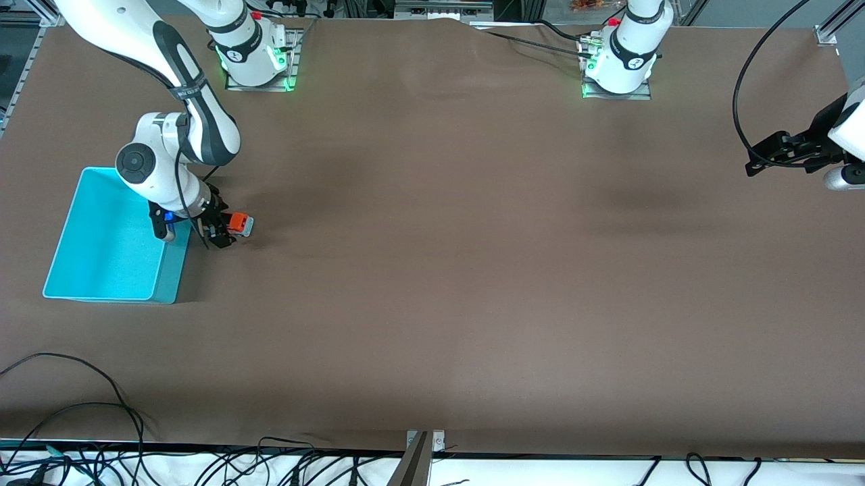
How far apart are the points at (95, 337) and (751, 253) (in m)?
1.598
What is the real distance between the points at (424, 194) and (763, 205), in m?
0.878
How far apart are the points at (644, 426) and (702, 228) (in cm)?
51.4
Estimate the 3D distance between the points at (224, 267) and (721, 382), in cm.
119.9
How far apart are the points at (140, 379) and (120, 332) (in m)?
0.125
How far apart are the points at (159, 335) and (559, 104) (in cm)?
118.0
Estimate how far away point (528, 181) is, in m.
1.159
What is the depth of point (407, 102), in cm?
122.0
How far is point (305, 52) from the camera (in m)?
1.294
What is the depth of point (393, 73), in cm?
124.9
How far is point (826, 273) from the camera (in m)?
1.088
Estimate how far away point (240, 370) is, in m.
1.004
